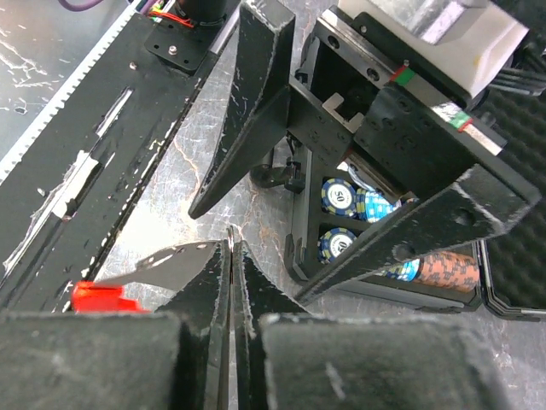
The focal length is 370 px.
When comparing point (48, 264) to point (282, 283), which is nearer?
point (48, 264)

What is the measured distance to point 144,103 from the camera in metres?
0.41

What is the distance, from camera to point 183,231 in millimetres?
374

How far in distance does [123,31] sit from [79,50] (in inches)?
2.36

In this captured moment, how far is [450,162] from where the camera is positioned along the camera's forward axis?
13.7cm

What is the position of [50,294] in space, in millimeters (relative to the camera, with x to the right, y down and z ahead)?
(-199, 80, 311)

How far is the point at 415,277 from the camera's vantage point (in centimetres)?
37.6

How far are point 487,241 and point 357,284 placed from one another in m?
0.18

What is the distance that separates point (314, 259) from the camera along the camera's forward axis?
0.35m

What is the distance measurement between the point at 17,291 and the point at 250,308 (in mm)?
316

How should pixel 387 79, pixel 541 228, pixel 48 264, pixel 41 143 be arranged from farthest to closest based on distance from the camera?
1. pixel 541 228
2. pixel 41 143
3. pixel 48 264
4. pixel 387 79

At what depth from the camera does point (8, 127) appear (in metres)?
0.35

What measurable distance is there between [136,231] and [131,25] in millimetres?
267

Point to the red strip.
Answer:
[102, 297]

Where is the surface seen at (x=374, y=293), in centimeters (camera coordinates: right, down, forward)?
(10.1, 9.0, 38.4)

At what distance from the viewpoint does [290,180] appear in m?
0.38

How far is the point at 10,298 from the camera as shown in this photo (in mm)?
298

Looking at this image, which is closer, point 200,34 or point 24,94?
point 24,94
